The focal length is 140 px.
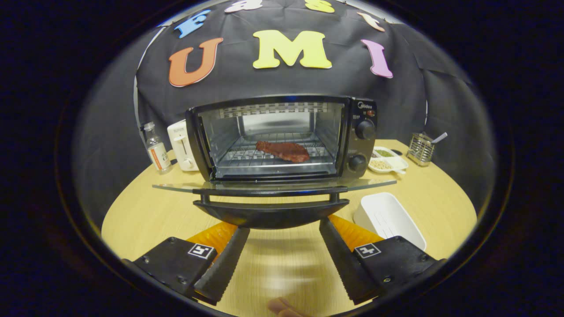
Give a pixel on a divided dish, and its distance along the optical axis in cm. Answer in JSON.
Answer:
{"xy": [387, 159], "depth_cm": 34.1}

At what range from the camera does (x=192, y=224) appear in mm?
189

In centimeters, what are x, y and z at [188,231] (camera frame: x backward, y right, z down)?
(-17.2, -17.1, 14.3)

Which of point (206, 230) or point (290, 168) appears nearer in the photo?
point (206, 230)

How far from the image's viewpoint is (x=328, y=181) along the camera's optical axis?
26.3 cm

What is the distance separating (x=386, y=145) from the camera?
1.582 feet

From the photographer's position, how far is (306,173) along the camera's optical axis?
269 mm

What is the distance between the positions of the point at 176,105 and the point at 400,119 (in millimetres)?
1220

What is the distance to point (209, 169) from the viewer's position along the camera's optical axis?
255mm

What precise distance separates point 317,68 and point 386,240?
67.7 cm

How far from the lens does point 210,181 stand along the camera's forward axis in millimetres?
260

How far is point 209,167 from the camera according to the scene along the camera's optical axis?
0.832 ft

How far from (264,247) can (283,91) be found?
1.961ft

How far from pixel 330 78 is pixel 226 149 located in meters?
0.544

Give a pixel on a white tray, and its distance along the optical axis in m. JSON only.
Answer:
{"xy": [390, 218], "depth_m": 0.165}

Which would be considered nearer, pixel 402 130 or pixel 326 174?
pixel 326 174

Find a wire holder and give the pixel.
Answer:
(420,149)

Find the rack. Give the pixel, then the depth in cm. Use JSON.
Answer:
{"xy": [246, 155], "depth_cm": 32.8}

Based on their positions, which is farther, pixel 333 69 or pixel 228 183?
pixel 333 69

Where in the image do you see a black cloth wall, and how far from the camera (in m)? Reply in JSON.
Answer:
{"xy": [282, 83], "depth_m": 0.512}

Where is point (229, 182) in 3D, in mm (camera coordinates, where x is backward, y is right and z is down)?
(-268, -115, 52)

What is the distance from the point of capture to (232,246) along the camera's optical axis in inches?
3.19

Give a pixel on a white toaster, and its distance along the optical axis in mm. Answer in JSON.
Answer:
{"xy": [183, 145], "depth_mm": 302}
